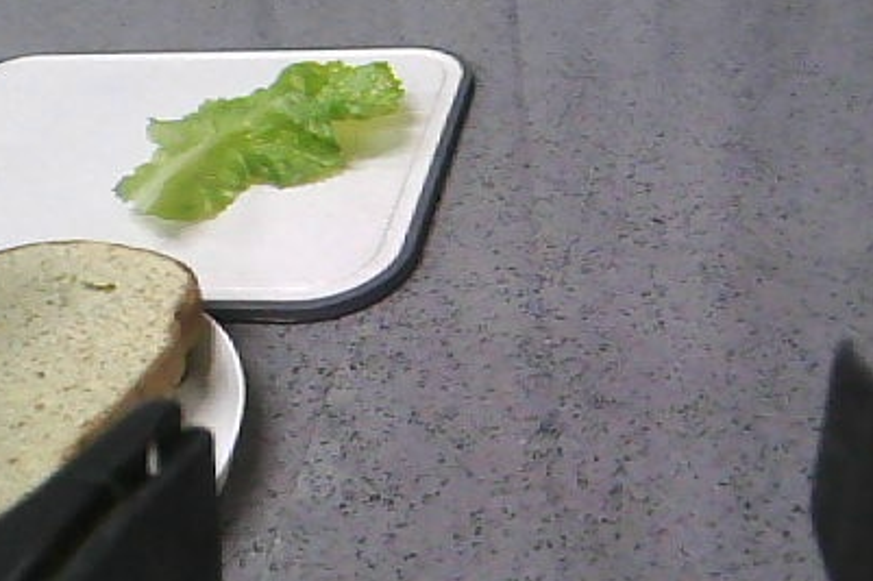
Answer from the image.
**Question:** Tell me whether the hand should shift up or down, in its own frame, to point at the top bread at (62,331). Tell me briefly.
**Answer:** The gripper should go down.

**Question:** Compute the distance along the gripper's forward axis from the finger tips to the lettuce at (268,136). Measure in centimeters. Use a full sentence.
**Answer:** The forward distance from the fingertips along the approach axis to the lettuce at (268,136) is 40.5 centimeters.

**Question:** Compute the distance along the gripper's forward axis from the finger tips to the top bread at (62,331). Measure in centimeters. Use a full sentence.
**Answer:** The forward distance from the fingertips along the approach axis to the top bread at (62,331) is 24.0 centimeters.

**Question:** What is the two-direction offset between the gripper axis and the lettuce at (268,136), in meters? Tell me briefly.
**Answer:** You'd move 0.115 meters left and 0.097 meters down.

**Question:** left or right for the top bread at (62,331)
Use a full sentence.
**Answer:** From the hand's current position, the top bread at (62,331) is to the left.

